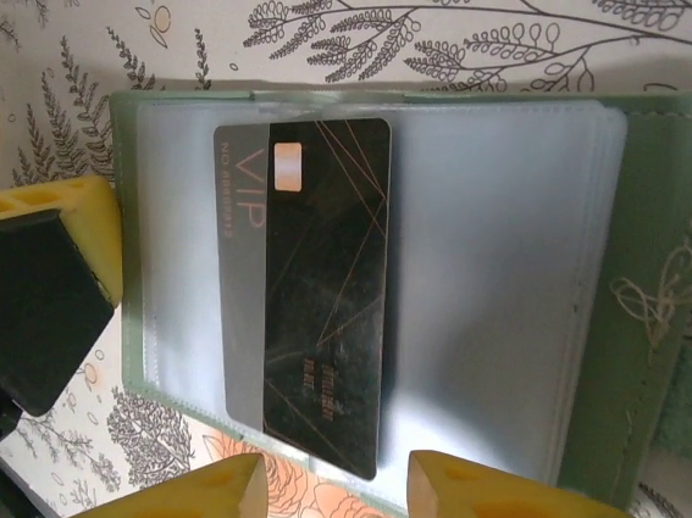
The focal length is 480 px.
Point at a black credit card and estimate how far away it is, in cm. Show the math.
Pixel: (305, 277)
Edge pixels: (302, 122), (302, 449)
Size in pixels = 449 - 122 = 327 px
True size ≈ 8.3 cm
Depth = focal length × true size / size in pixels = 480 × 8.3 / 327 = 12.2 cm
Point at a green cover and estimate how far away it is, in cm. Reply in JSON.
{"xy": [665, 206], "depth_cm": 8.3}
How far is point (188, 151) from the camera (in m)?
0.138
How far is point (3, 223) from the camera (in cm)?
11.1
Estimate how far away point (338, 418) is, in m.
0.119
